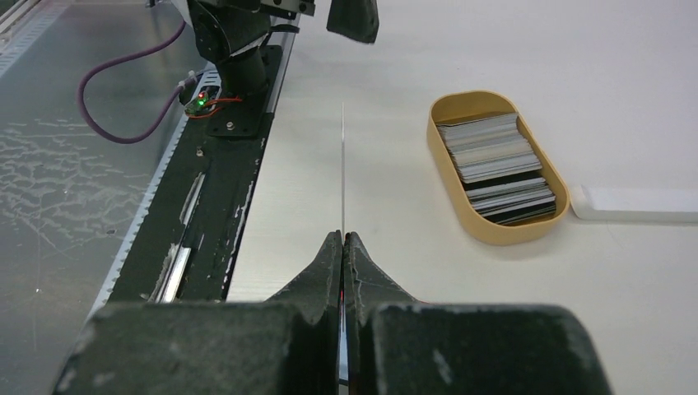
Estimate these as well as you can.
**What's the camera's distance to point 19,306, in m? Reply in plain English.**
The z-distance from the camera to point 19,306 is 0.350 m.

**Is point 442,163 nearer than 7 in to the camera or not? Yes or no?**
no

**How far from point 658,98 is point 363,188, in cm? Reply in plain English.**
The Euclidean distance from point 363,188 to point 658,98 measures 41.3 cm.

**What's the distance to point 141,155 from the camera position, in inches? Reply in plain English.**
Along the camera's viewing axis, point 141,155 is 18.0 in out.

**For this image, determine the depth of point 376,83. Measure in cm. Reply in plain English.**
Measured from the camera, point 376,83 is 51.5 cm away.

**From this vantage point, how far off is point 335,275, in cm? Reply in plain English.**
Looking through the camera, point 335,275 is about 9.6 cm away.

